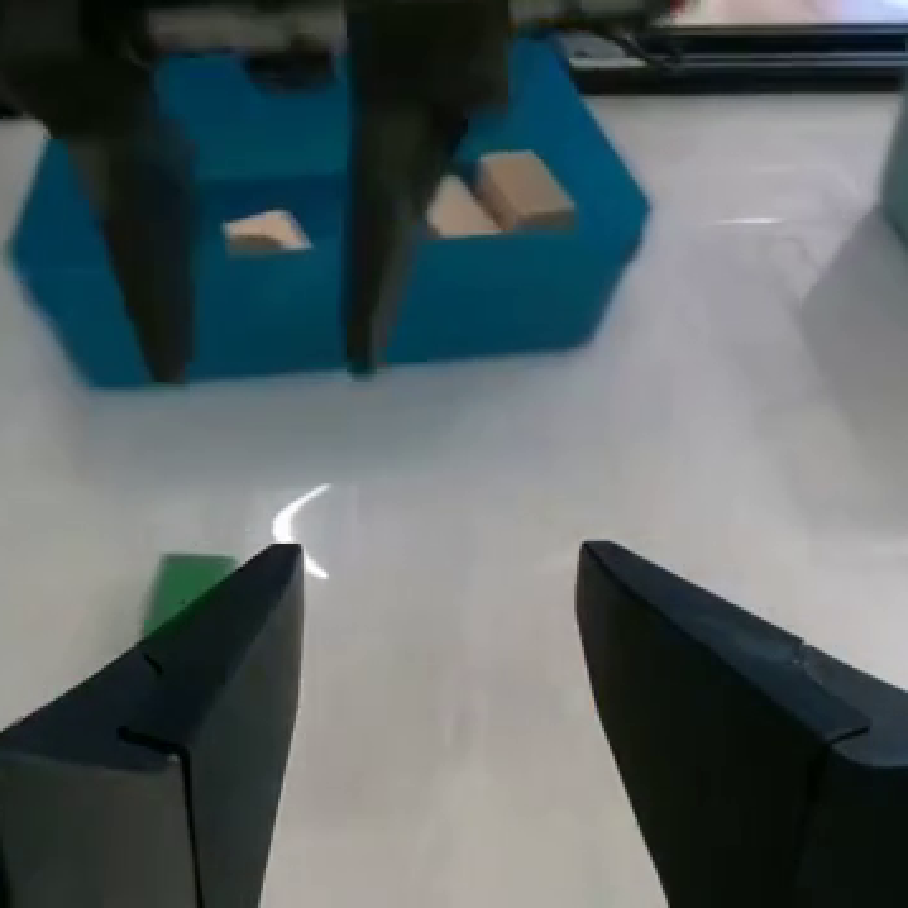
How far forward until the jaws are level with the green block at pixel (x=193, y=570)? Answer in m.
0.148 m
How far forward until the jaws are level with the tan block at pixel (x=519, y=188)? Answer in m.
0.327 m
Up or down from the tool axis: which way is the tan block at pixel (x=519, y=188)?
up
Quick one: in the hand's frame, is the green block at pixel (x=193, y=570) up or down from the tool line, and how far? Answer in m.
0.081 m down
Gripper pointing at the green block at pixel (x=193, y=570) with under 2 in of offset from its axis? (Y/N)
N
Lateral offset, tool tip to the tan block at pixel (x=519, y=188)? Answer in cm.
5.5 cm to the right
